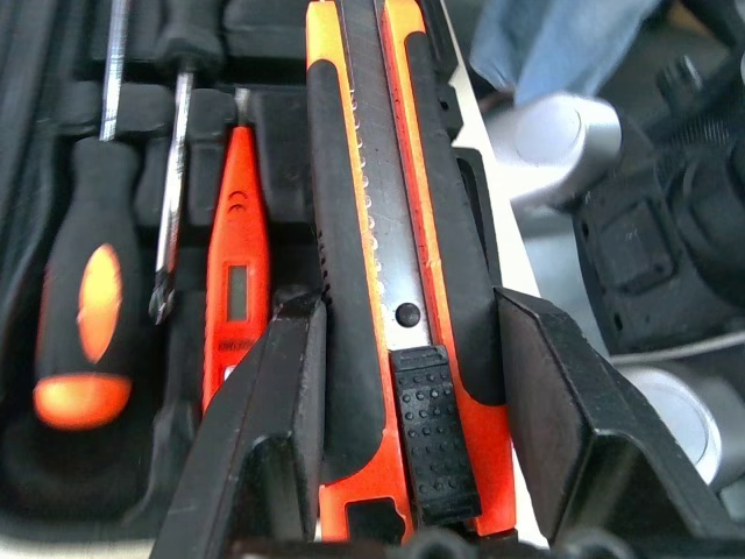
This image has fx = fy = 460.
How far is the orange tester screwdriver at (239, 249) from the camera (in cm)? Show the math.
Actual size ≈ 1.7 cm
Opposite edges: (210, 248), (268, 250)
Apparent size = √((268 − 210)² + (250 − 248)²) = 58 px
Distance = focal length × actual size ÷ apparent size = 460 × 1.7 ÷ 58 = 13.5 cm
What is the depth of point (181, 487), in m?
0.057
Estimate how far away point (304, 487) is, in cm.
6.6
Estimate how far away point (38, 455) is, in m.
0.108
